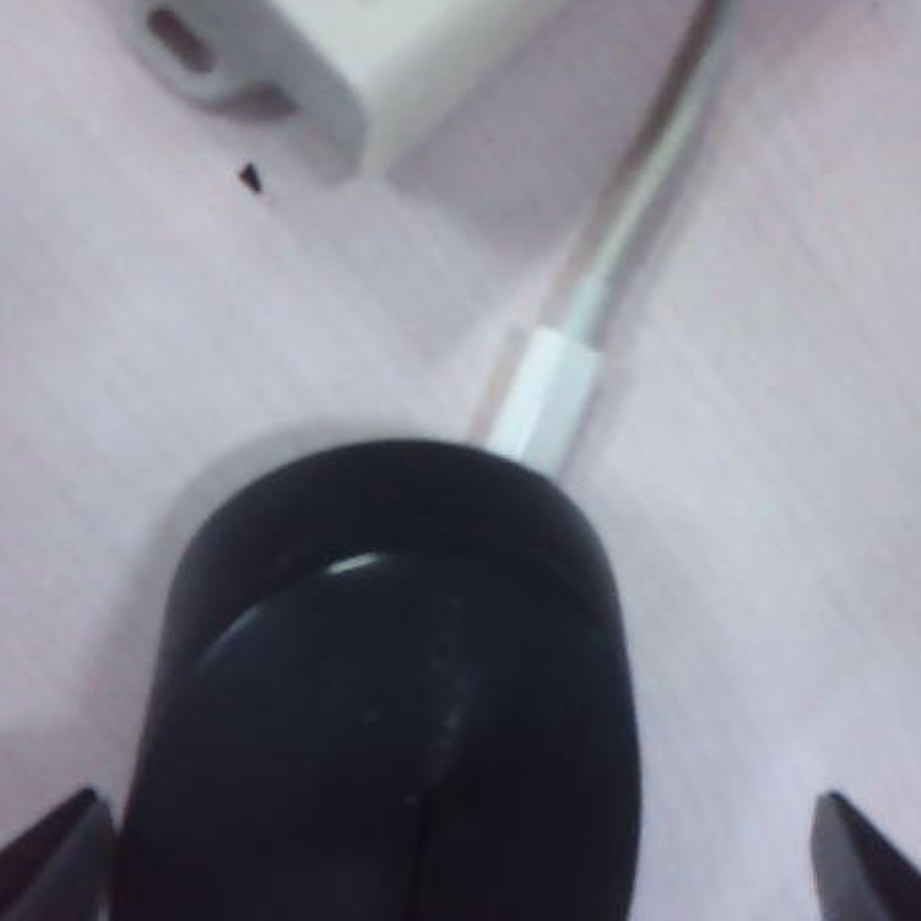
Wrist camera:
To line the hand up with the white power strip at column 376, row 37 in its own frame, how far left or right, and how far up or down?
left: 0.9 centimetres, up: 6.9 centimetres

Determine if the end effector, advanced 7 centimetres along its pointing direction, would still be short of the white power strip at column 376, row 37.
nope

